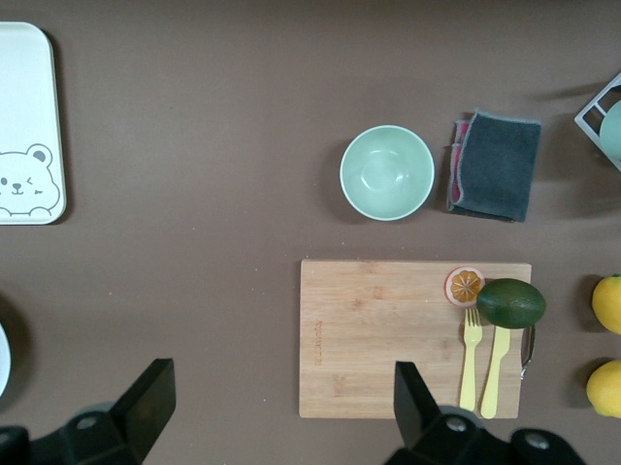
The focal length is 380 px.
> wrist camera vertical offset from the gripper axis to the blue bowl at (386, 164)
up: 11 centimeters
> Measure the sideways offset of the blue bowl at (386, 164) from the jaws.
right: 11 centimeters
> How far does the hand have to reach forward to get level with the wooden cutting board at (372, 315)?
36 centimeters
> With 60 centimeters more along my pointing direction, would I still be short of the blue bowl at (386, 164)? Reply YES or NO.
NO
> How far ahead of the fingertips, along the approach axis, is the orange slice at (464, 283)?
36 centimeters
> what's the side-to-side gap from the fingers to the wooden cutting board at (372, 315)
right: 10 centimeters
